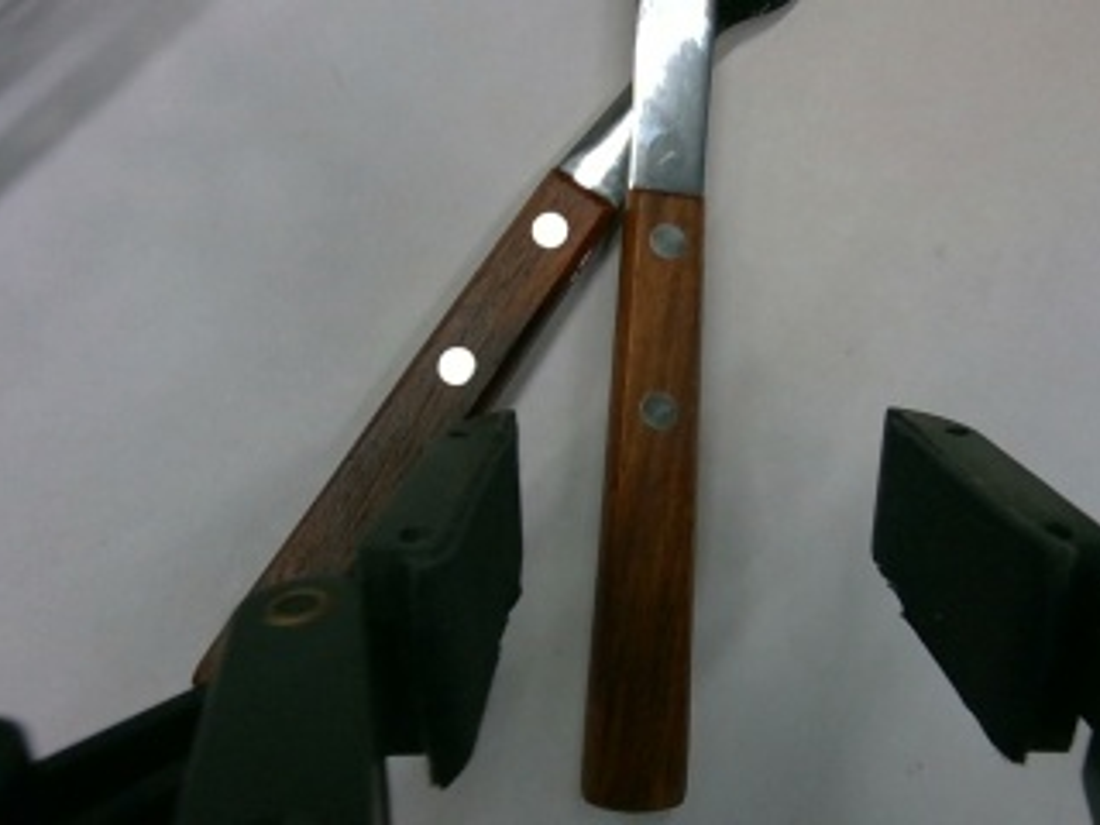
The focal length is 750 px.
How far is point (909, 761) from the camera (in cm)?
12.5
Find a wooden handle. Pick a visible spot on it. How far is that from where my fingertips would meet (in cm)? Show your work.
Where the fingertips would meet: pixel (706, 463), depth ≈ 11.4 cm
Wooden handle: pixel (634, 747), depth ≈ 11.3 cm
Forward = object depth - fingertip depth = 11.3 - 11.4 = -0.1 cm
Right of the fingertips ≈ -1.1 cm
Down from the fingertips ≈ 4.3 cm
Straight-line distance = √(forward² + right² + down²) = √((-0.1)² + (-1.1)² + 4.3²) = 4.4 cm
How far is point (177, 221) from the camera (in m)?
0.126
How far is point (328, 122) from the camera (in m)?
0.130
